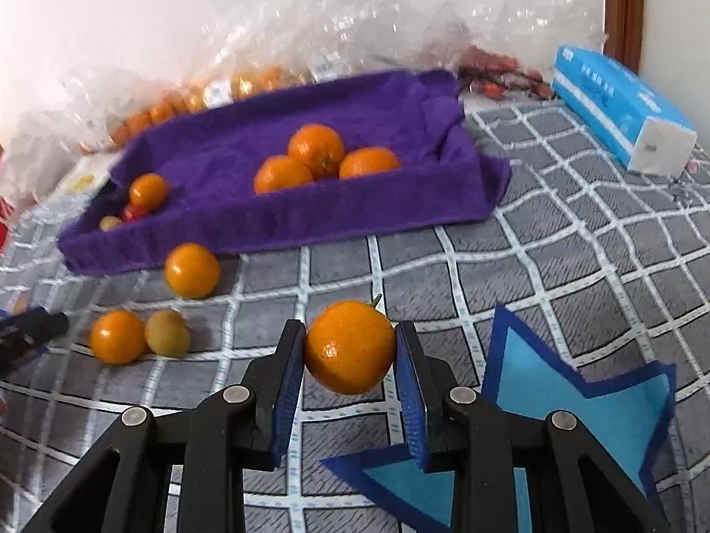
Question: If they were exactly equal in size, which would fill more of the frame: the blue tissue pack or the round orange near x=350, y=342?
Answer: the round orange

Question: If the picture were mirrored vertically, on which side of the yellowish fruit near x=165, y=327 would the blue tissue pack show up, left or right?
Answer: right

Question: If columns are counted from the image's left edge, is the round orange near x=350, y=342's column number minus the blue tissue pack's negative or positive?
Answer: negative

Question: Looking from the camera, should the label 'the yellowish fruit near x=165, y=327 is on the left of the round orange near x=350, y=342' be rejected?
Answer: no

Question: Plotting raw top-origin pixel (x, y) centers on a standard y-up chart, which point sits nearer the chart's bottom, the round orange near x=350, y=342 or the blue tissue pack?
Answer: the blue tissue pack

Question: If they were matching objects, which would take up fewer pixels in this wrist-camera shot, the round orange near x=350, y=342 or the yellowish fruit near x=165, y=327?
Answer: the yellowish fruit

